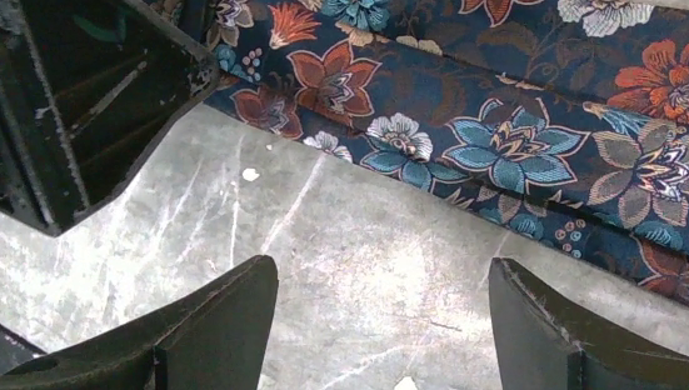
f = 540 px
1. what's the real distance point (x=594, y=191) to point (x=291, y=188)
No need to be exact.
12 cm
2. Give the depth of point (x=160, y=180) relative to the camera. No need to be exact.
26 cm
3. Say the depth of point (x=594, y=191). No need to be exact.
14 cm
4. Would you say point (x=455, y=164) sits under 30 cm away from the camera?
yep
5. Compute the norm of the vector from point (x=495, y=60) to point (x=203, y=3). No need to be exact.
12 cm
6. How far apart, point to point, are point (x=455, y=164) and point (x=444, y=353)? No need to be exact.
7 cm
